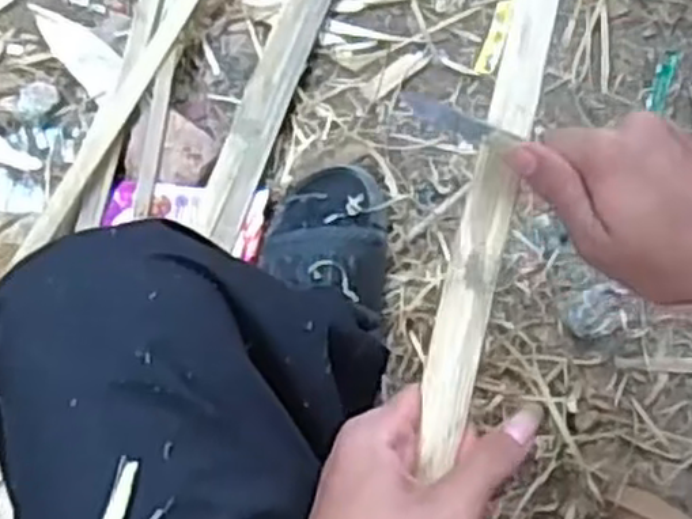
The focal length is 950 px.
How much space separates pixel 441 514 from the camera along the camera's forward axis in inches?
14.68

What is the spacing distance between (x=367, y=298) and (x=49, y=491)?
0.447m

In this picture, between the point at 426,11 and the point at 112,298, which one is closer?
the point at 112,298

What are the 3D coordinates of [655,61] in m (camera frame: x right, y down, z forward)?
(0.289, -0.184, 0.845)

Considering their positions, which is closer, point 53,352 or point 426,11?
point 53,352

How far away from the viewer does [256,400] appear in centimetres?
39.9

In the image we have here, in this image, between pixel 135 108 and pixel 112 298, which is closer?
pixel 112 298

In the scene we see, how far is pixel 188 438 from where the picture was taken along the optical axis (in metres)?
0.378

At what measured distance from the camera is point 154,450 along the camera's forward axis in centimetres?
37.5

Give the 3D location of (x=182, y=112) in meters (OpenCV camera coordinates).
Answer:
(-0.153, -0.141, 0.913)

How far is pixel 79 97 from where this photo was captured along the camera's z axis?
930 mm

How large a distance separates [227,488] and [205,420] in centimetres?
2.7

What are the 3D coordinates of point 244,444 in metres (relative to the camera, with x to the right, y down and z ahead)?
(-0.038, 0.071, 0.387)

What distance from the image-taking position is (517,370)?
0.829 m

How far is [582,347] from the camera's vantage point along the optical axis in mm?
830

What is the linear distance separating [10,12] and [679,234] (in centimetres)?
76.9

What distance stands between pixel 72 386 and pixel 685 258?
0.252 meters

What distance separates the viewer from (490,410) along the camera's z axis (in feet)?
2.689

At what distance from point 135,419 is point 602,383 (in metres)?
0.535

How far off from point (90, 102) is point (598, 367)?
1.745 feet

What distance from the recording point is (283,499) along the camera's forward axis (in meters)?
0.389
